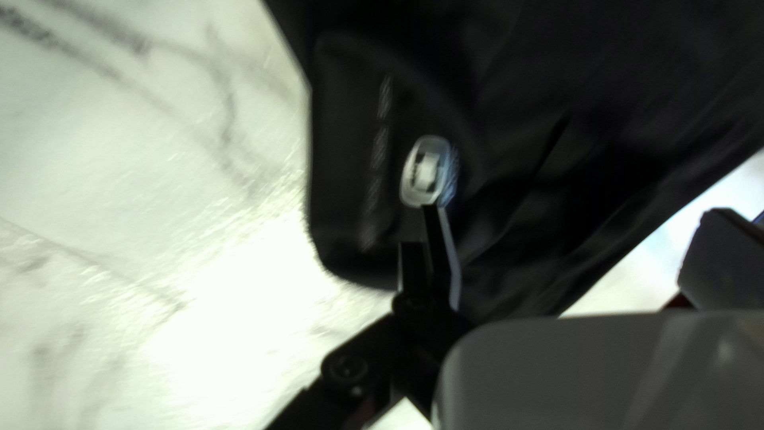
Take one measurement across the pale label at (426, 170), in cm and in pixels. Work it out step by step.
Actual span ≈ 2.5 cm
Edges: (422, 192), (430, 152)
Span in the image = √((430 − 422)² + (192 − 152)²) = 41 px
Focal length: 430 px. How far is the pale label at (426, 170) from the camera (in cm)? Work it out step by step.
Distance = focal length × actual span ÷ span in the image = 430 × 2.5 ÷ 41 = 26.2 cm
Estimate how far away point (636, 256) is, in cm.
46.3
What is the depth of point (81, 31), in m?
0.22
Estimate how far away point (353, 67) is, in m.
0.25
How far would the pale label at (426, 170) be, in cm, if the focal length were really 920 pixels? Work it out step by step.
Distance = focal length × actual span ÷ span in the image = 920 × 2.5 ÷ 41 = 56.1 cm
